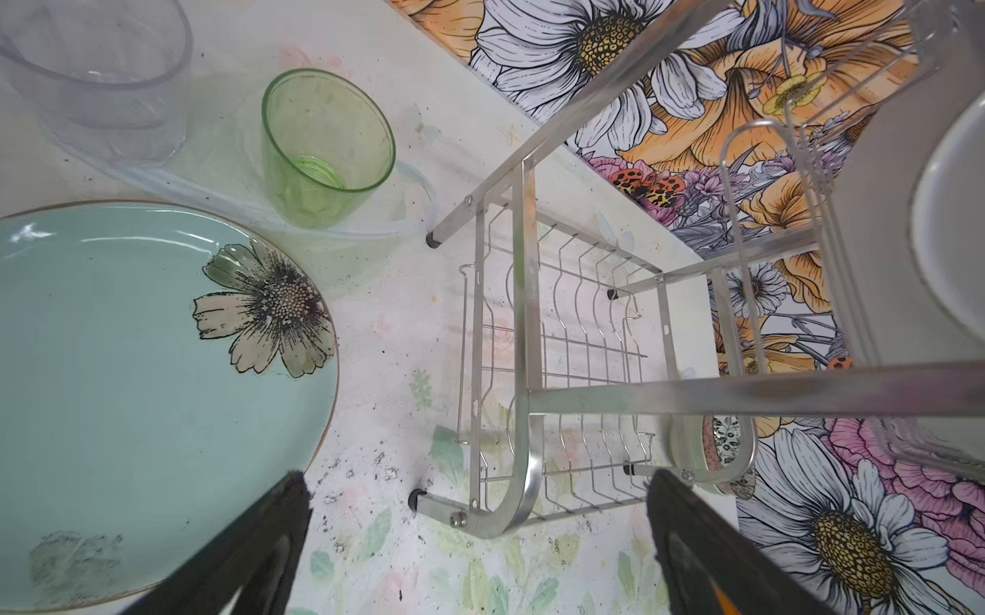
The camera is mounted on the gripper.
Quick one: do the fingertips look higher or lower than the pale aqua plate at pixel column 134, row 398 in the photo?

lower

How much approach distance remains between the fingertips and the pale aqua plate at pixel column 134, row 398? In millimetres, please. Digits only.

103

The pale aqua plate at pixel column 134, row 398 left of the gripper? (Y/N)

Y

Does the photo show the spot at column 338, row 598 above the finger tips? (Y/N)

N

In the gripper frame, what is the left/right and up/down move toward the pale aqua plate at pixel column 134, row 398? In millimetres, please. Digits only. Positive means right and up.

(-209, -60)

